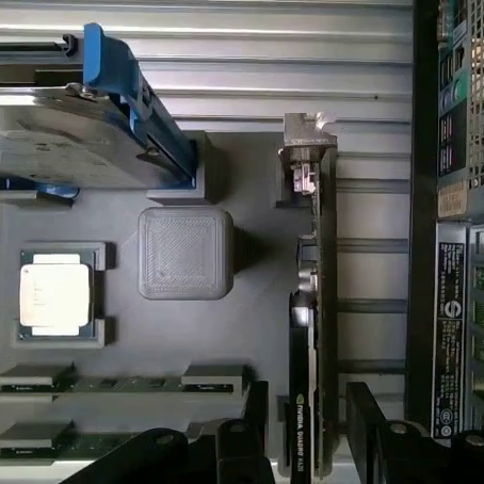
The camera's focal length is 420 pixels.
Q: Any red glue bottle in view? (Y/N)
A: N.
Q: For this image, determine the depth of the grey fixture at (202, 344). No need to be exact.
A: Around 263 millimetres.
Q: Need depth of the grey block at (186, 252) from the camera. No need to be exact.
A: Around 127 millimetres.
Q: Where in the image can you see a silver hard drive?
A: (31, 133)
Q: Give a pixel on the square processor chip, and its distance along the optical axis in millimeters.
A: (57, 293), 249 millimetres
